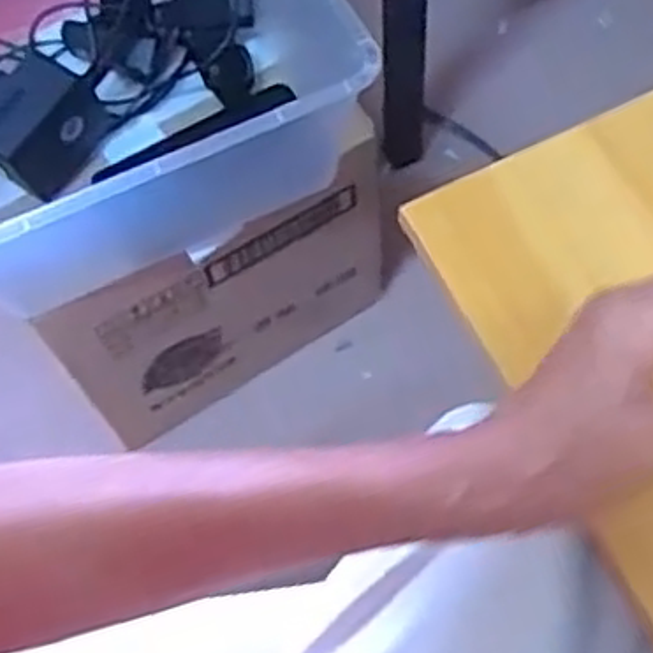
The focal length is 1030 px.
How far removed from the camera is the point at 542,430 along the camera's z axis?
33.1 cm

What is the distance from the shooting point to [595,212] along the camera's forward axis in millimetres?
489

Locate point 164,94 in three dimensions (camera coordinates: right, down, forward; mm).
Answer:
(-122, -176, 771)

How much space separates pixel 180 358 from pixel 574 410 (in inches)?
23.11

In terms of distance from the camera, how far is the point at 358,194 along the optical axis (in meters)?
0.822

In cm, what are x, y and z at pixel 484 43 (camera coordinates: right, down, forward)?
(18.8, -33.7, 119.0)

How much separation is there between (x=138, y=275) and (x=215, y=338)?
0.173 m

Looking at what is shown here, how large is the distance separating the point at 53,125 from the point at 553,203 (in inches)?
14.54

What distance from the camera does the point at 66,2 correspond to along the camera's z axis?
755 millimetres

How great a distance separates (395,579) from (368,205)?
0.462 metres

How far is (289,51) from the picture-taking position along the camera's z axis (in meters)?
0.787

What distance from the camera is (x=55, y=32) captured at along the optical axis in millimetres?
769

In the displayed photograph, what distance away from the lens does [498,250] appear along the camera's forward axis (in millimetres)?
481

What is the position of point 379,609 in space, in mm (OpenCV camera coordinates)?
(22, 112, 427)

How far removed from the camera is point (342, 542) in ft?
1.151

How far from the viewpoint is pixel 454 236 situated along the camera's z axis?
0.473 meters
